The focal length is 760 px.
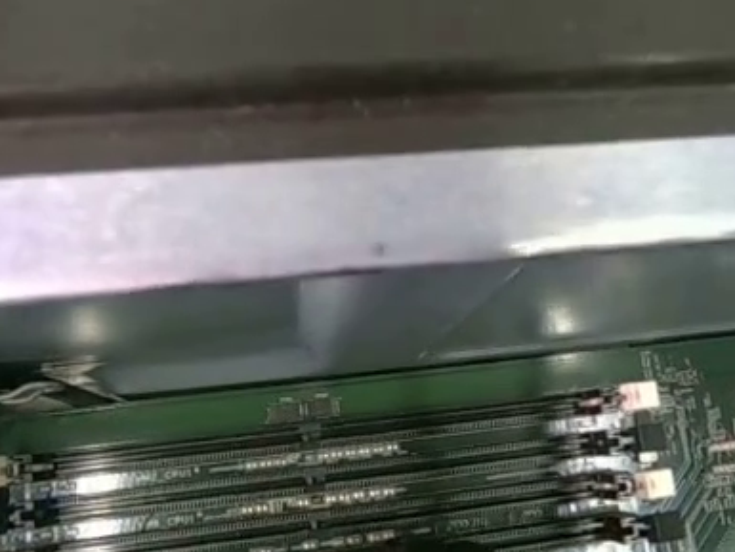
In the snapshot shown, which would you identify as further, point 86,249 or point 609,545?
point 609,545

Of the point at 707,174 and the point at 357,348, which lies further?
the point at 357,348

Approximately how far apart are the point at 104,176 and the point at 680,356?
18.8 centimetres

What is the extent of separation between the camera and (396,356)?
0.175 meters

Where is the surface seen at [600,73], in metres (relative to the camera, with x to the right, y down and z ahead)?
(0.014, -0.012, 0.045)

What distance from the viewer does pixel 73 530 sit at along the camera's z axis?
0.176 meters

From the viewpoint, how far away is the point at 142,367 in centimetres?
15.7

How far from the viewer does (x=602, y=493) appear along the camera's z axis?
185 mm

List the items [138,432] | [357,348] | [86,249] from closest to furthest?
[86,249]
[357,348]
[138,432]

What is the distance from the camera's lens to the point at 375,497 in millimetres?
184

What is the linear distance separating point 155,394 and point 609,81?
0.159 meters

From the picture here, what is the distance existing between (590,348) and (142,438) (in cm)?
11.5

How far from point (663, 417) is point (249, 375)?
10.8 cm

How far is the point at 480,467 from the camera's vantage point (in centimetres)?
18.7

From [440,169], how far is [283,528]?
15.4cm

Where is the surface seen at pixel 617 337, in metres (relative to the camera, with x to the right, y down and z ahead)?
(0.064, 0.016, 0.192)

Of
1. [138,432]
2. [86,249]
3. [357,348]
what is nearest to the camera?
[86,249]

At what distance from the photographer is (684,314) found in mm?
162

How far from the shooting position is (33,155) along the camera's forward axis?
4.2 centimetres

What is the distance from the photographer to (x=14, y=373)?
157mm

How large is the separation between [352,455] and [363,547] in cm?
2.2

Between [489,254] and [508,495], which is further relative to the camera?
[508,495]

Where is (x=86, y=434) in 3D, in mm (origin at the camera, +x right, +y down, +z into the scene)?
(-67, 38, 183)
